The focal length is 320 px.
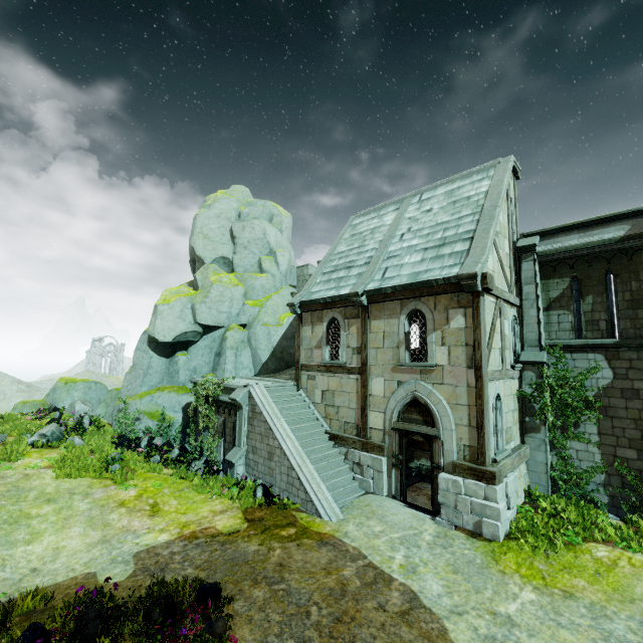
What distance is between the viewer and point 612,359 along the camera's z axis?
11.1 m

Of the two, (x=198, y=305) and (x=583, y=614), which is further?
(x=198, y=305)

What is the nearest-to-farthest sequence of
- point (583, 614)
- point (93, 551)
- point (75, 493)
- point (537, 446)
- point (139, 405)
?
point (583, 614) < point (93, 551) < point (75, 493) < point (537, 446) < point (139, 405)

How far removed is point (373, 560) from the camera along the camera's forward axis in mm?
8062

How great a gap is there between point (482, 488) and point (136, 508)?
34.5ft

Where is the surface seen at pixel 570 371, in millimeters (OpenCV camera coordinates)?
(9034, 1807, 11680)

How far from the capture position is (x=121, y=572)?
24.5 feet

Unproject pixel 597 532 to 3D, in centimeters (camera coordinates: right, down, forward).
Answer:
(749, 575, 873)

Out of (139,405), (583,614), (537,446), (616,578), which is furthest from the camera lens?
(139,405)

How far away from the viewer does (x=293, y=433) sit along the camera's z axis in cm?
1264

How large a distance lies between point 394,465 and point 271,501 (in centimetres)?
440

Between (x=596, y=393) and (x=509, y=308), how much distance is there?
3.97 metres

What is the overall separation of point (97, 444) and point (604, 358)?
811 inches

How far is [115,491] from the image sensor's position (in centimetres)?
1066

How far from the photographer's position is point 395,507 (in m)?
10.7

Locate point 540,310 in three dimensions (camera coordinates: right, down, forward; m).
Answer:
(8.99, -0.43, 13.23)

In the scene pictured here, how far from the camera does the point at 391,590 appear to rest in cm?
702

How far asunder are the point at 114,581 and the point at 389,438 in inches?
334

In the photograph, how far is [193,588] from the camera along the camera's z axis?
6809mm

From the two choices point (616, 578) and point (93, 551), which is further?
point (93, 551)

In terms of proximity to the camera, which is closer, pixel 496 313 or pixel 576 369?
pixel 496 313

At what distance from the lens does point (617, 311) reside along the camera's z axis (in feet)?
36.6

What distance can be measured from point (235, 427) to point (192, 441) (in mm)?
3921
